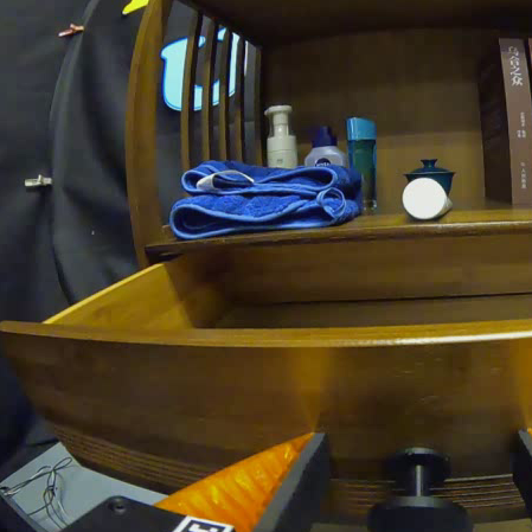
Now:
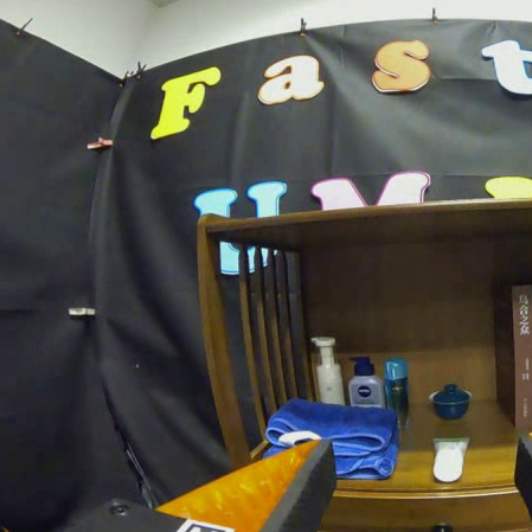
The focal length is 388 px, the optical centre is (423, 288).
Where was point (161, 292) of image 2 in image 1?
[119, 145]
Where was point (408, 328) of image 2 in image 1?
[378, 116]
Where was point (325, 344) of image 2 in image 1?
[278, 110]
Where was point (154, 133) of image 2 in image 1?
[126, 9]
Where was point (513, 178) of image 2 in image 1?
hidden
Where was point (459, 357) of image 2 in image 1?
[439, 141]
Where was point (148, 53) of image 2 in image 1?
out of view
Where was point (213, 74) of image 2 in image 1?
out of view
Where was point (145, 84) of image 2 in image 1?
out of view
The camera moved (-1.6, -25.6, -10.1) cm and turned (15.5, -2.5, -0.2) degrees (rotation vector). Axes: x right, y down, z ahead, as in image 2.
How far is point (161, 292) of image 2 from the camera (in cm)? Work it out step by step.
Match in image 1: (119, 145)
Lens distortion: too large to triangulate
Estimated depth ~ 102.0 cm
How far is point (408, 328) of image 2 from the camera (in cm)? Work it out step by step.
Match in image 1: (378, 116)
Lens distortion: too large to triangulate
Estimated depth ~ 76.9 cm
